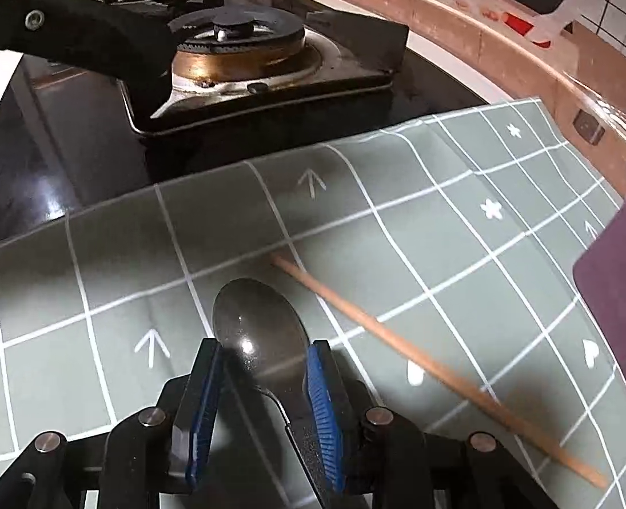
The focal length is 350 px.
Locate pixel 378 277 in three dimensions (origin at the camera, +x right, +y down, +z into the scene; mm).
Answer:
(29, 10, 152)

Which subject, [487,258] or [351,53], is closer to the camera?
[487,258]

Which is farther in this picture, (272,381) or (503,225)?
(503,225)

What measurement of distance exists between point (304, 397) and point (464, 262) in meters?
0.101

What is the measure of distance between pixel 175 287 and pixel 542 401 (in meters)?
0.171

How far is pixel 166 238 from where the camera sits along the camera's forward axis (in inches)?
5.69

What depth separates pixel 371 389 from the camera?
0.124 m

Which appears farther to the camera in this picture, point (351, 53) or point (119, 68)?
point (351, 53)

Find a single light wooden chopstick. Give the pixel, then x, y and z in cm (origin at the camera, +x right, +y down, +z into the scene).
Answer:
(438, 375), at (5.2, 4.8, 13.0)

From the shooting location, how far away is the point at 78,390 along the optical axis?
0.104 m

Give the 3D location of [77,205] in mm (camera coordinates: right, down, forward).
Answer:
(-123, -27, 153)

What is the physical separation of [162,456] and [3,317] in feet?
0.375

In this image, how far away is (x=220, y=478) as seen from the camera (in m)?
0.096

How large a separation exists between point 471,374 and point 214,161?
0.163 m

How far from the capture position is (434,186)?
0.188 meters

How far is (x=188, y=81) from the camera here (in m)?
0.224

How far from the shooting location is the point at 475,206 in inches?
7.28

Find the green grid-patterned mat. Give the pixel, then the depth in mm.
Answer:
(38, 329), 113 mm

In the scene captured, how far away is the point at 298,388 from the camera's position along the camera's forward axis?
0.390ft
